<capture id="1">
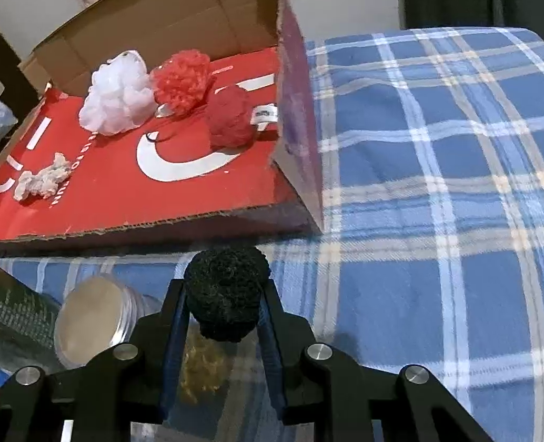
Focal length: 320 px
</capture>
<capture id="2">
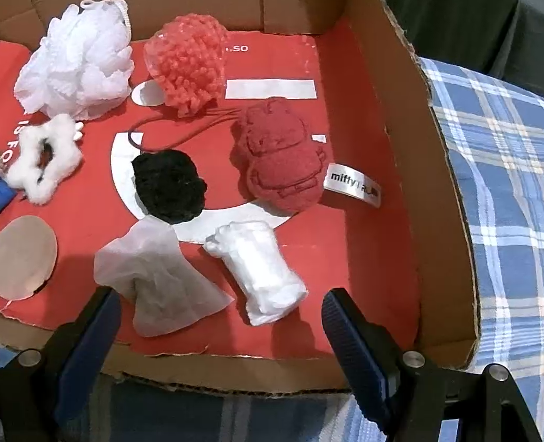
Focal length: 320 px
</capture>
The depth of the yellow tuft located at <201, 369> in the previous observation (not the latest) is 150 millimetres.
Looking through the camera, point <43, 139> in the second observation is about 171 millimetres away.
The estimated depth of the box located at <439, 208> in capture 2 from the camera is 112 millimetres.
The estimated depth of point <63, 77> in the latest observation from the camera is 155 millimetres.
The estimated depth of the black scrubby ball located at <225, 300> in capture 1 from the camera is 101 millimetres.
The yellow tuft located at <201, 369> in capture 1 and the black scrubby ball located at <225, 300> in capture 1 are 73 millimetres apart.
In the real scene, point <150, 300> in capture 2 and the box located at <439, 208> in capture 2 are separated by 129 millimetres, point to point.
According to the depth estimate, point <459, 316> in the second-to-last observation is 132 millimetres from the camera.
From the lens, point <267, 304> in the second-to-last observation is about 100 millimetres away.
